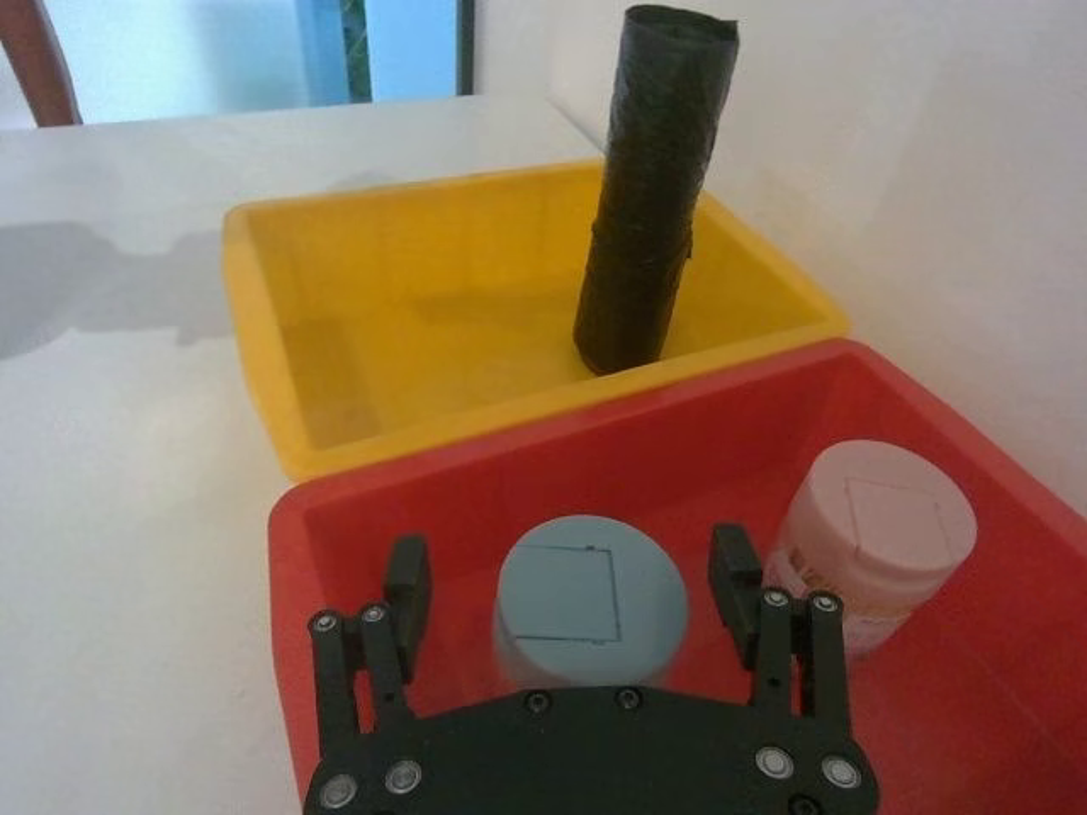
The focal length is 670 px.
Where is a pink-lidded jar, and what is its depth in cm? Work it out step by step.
Position in the image: (877, 527)
Edges: (802, 483), (932, 594)
Size in the image = √((932 - 802)² + (594 - 483)²) = 171 px
Actual size ≈ 4.7 cm
Depth = focal length × actual size / size in the image = 670 × 4.7 / 171 = 18.4 cm
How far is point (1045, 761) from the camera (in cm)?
22.2
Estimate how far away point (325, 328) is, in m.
0.355
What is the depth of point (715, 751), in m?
0.098
